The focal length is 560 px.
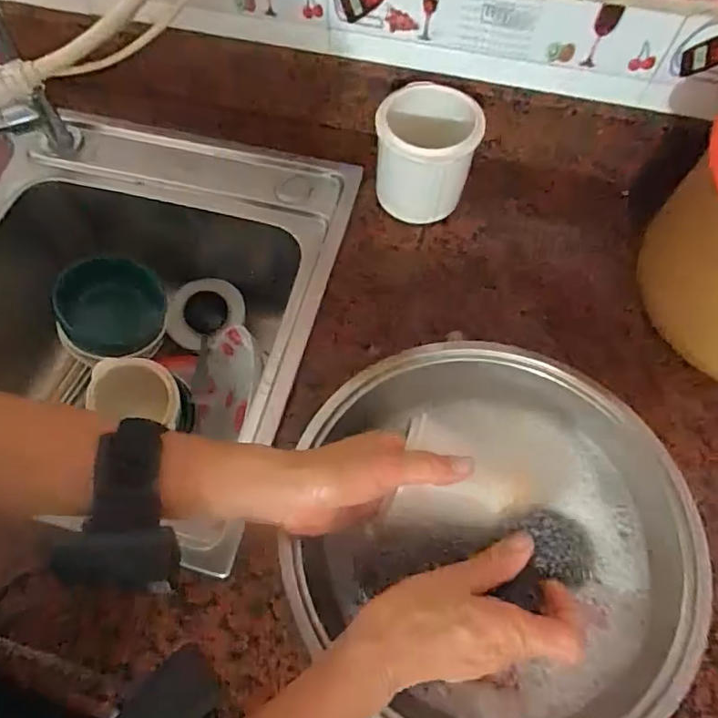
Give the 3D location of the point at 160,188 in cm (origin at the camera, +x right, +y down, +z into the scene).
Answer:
(-21.5, -18.2, 58.9)

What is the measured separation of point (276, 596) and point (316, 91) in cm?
49.0

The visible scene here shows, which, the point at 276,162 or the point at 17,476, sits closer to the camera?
the point at 17,476

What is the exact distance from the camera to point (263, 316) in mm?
710

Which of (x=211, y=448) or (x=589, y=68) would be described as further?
(x=589, y=68)

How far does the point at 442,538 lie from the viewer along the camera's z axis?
0.36 meters

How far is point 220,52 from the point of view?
0.57m

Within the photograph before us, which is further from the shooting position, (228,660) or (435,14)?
(435,14)

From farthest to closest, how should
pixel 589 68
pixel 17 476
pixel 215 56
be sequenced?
pixel 215 56
pixel 589 68
pixel 17 476

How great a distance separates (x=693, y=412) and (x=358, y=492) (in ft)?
1.03

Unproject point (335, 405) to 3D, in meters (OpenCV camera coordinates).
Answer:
(-0.019, 0.036, 0.418)

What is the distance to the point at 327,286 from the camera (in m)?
0.54

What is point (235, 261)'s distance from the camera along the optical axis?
0.67 m

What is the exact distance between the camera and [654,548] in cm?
40.9

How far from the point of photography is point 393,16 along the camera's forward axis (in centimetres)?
51.7

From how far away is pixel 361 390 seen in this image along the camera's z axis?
0.42m

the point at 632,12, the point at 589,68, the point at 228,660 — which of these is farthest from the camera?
the point at 589,68

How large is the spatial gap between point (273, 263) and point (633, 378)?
0.41 meters

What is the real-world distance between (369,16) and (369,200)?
163mm

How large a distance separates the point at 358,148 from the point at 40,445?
17.56 inches

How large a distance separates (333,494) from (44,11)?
23.79 inches

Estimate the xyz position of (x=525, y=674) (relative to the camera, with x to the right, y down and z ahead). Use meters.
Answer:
(0.109, 0.212, 0.374)

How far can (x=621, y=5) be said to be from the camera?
0.47 metres
